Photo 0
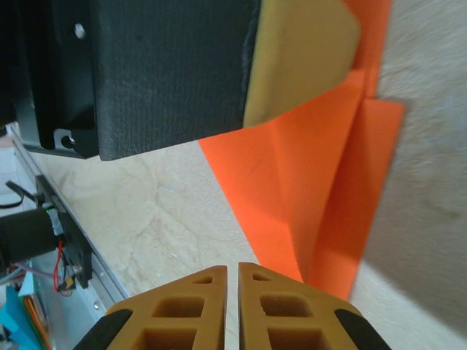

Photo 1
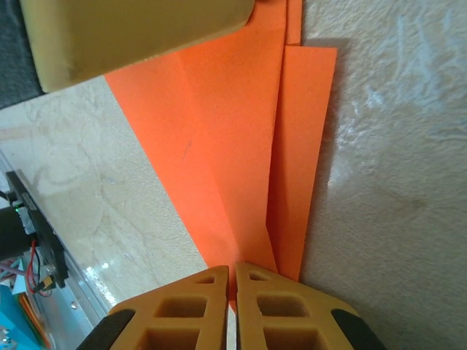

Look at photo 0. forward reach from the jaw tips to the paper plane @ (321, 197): 2.1 centimetres
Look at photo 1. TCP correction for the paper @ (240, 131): Right by 0.2 centimetres / up by 4.8 centimetres
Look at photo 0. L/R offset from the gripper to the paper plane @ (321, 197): Right by 3.2 centimetres
